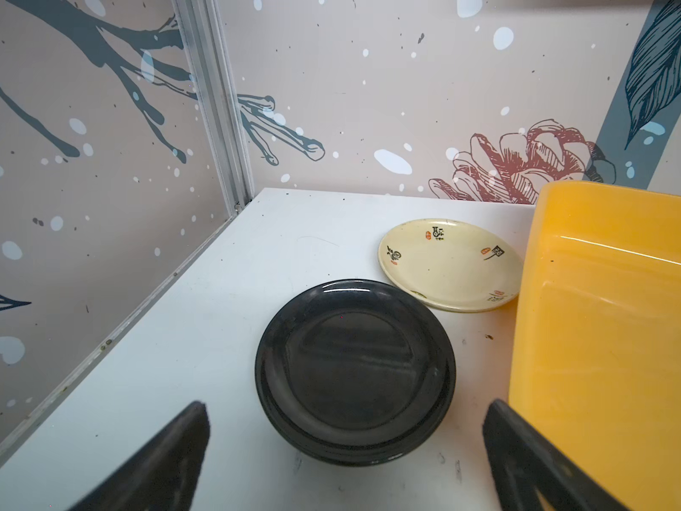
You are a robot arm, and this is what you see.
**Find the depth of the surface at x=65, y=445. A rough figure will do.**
Roughly 8 inches

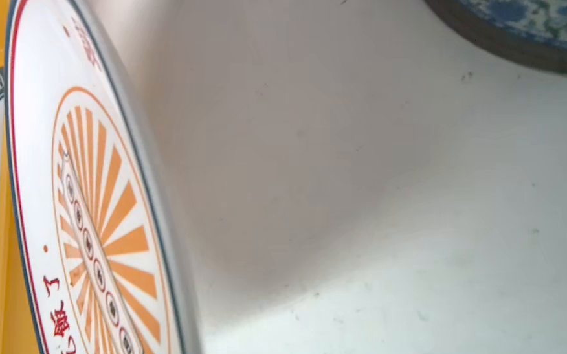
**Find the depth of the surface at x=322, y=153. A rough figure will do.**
Roughly 8 inches

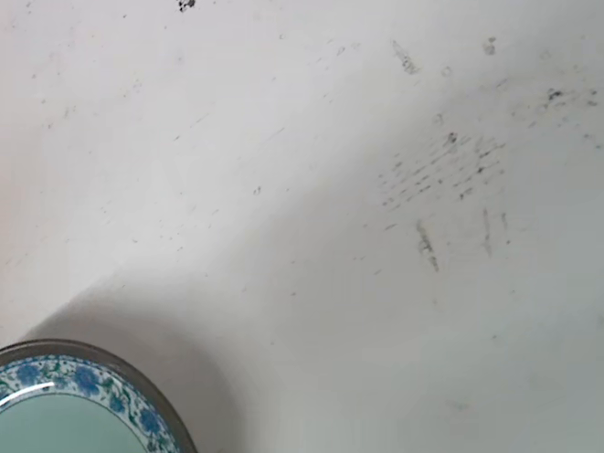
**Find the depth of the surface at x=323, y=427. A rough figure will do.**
Roughly 10 inches

